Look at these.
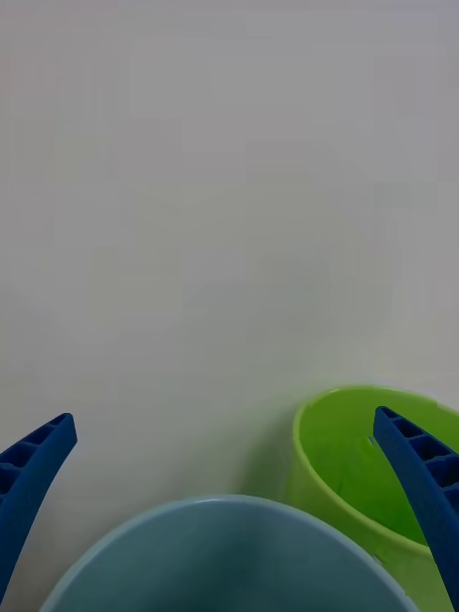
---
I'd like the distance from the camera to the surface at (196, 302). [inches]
9.9 inches
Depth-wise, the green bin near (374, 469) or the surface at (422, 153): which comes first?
the surface at (422, 153)
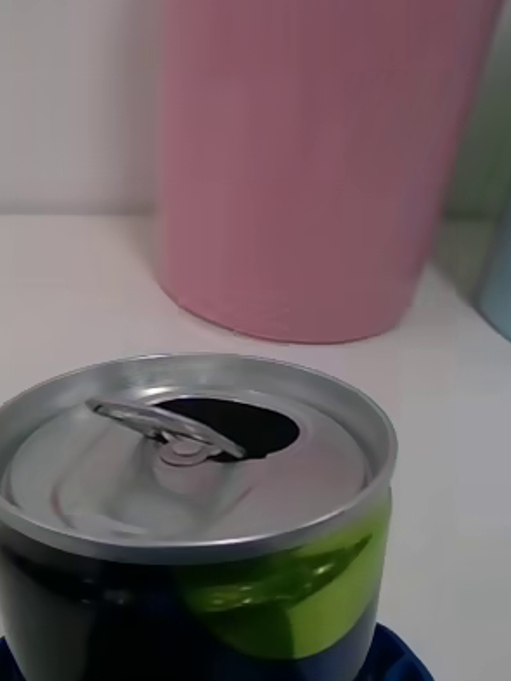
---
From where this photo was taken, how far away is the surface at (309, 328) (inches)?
13.4 inches
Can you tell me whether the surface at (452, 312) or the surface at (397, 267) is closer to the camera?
the surface at (397, 267)
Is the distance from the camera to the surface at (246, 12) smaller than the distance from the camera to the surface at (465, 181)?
yes
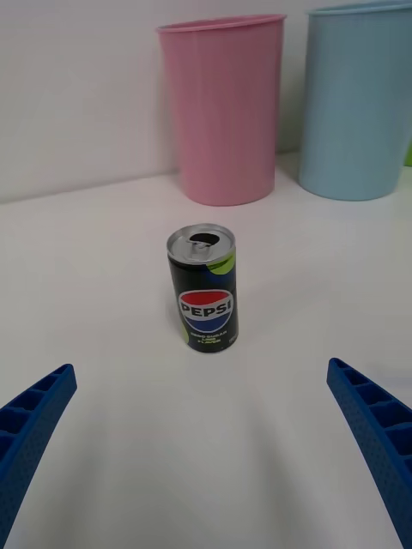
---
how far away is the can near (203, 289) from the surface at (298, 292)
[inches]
5.5 inches
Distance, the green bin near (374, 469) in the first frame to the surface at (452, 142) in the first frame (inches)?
11.5 inches
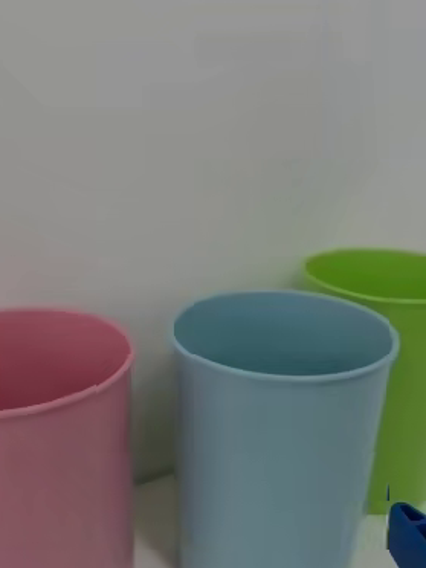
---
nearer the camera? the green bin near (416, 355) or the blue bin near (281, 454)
the blue bin
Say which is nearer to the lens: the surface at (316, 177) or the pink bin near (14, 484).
the pink bin near (14, 484)
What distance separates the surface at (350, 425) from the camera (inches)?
15.4 inches
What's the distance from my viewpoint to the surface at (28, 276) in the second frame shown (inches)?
14.7 inches
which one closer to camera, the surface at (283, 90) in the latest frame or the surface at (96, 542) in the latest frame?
the surface at (96, 542) in the latest frame
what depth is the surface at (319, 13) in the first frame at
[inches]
8.9 inches
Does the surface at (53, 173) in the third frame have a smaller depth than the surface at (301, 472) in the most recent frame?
no
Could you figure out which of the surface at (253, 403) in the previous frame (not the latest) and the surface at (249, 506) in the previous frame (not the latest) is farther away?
the surface at (253, 403) in the previous frame (not the latest)
